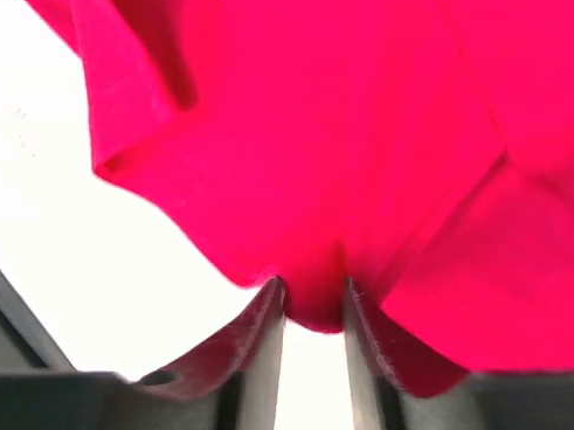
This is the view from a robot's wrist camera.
> If I'm looking through this camera, how far away is the spot at pixel column 506, row 27 (inches)? Answer in a sentence.
I'd say 5.1 in.
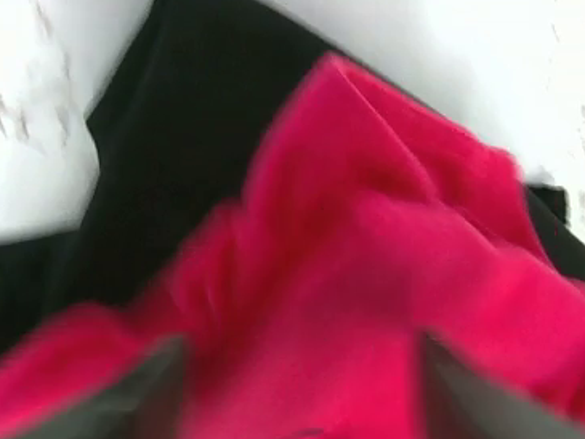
> If I'm looking through this camera, how far away is the spot at pixel column 417, row 255 (inches)? Answer in a sentence.
I'd say 6.1 in.
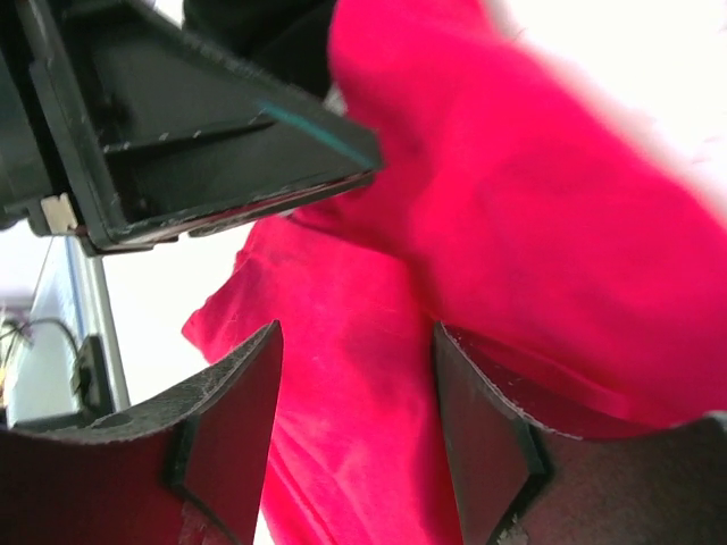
> If I'm looking through this camera, how far away is the spot at pixel column 429, row 274 (inches)? Answer in a sentence.
I'd say 5.9 in.
